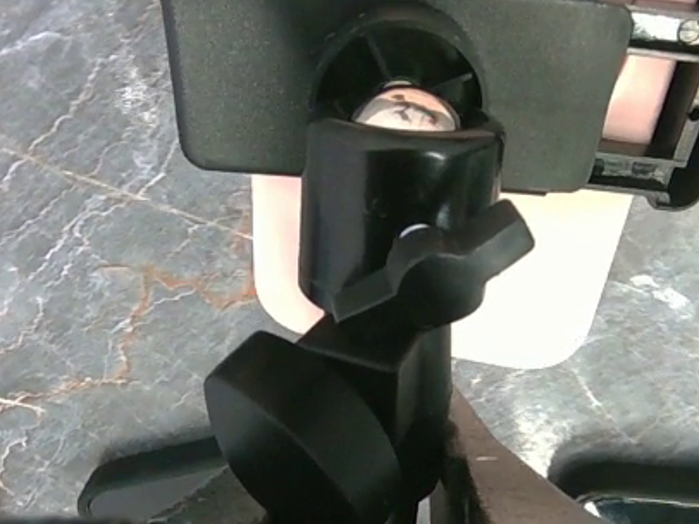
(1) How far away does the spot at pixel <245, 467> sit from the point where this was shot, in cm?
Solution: 8.2 cm.
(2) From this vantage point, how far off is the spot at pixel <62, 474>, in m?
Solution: 0.208 m.
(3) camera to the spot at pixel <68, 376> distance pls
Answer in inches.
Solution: 7.4 in.
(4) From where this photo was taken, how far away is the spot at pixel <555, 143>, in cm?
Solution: 11.1 cm.
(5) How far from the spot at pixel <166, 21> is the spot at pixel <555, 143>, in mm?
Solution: 64 mm.
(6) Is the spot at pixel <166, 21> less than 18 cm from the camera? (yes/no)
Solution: Yes.
